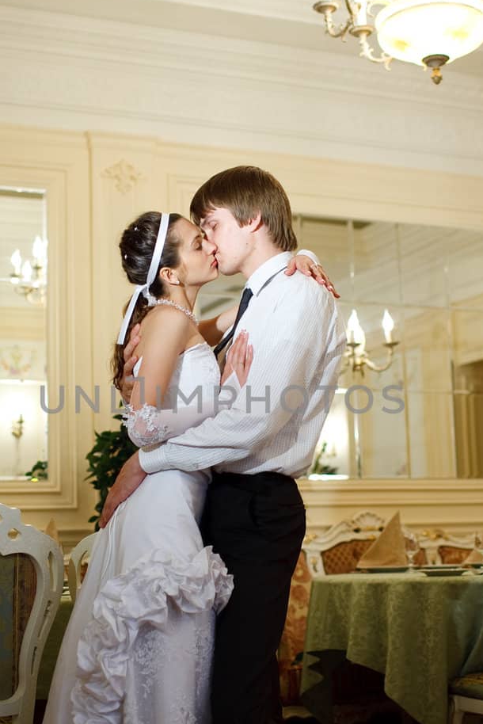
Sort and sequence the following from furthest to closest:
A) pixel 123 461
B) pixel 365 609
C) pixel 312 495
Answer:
pixel 312 495 > pixel 123 461 > pixel 365 609

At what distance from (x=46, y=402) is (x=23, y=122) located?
1.54 m

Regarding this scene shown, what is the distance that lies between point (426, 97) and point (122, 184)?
213 centimetres

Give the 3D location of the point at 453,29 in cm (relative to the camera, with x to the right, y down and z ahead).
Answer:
(86, -135, 440)

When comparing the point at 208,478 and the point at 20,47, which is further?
the point at 20,47

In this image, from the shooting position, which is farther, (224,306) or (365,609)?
(224,306)

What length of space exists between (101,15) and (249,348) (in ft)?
13.7

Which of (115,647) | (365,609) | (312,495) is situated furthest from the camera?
(312,495)

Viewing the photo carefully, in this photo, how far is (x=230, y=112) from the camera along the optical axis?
631cm

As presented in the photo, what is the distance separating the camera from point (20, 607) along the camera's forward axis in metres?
2.63

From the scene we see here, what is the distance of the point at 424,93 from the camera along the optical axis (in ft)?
22.3

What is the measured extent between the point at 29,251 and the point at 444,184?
8.81 ft

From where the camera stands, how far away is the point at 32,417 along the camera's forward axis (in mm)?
5635

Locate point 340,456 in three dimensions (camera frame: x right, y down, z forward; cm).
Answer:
(59, 57, 635)

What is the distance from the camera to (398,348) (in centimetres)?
663

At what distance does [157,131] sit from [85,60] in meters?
0.56

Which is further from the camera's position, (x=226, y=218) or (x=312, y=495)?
(x=312, y=495)

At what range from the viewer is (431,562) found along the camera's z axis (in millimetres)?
6042

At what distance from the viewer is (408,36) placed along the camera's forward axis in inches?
175

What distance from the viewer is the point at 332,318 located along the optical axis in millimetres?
2357

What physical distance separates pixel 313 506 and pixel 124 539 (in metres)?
3.96

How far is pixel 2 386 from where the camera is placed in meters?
5.62

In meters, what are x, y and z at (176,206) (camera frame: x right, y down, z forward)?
(-0.37, -0.89, 6.10)
